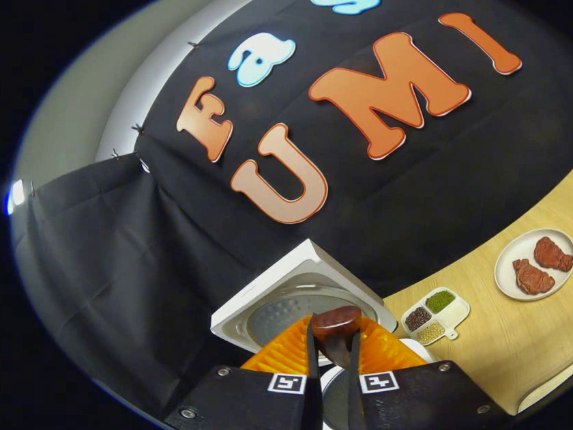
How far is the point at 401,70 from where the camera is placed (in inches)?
15.38

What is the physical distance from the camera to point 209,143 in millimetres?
755

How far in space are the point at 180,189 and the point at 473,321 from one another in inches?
45.20

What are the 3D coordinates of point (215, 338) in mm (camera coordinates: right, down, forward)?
(-270, 471, 610)

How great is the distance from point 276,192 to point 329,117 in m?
0.322

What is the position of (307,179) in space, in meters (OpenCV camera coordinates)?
(0.064, -0.124, 0.654)

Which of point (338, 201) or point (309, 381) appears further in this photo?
point (338, 201)

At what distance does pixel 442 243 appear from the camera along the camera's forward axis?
21.75 inches

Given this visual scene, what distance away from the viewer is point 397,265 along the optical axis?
66.0cm

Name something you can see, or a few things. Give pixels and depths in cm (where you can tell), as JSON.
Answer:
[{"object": "lid", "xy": [301, 295], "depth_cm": 25.8}, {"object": "table", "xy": [546, 339]}, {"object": "pot", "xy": [335, 398]}]

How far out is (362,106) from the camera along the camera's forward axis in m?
0.487

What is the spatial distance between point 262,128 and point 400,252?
2.100ft

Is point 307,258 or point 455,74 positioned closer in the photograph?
point 307,258

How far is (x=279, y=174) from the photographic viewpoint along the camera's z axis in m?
0.690

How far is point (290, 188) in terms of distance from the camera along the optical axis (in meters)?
0.696

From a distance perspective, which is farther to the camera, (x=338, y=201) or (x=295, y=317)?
(x=338, y=201)

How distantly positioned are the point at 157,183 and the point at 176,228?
1.032 ft

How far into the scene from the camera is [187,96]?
2.329ft
